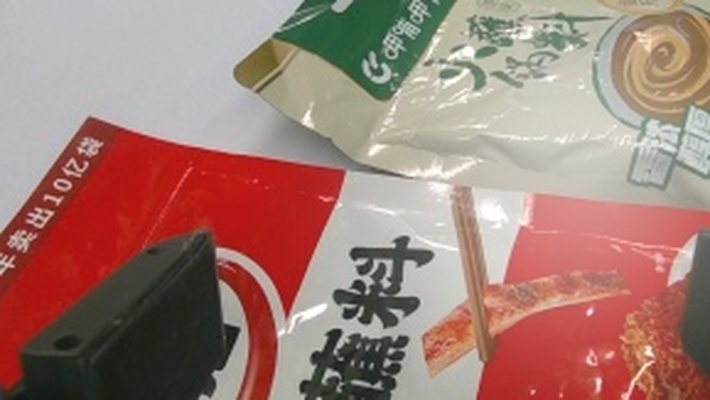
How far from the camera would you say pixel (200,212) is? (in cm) 17.9 cm
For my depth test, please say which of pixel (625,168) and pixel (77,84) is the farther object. Pixel (77,84)
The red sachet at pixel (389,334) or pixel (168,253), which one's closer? Pixel (168,253)
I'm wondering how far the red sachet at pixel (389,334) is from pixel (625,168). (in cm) 8.1 cm
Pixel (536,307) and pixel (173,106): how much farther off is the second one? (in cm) 9.8 cm
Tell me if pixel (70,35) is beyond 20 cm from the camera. Yes
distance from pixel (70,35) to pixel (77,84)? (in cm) 4.0 cm
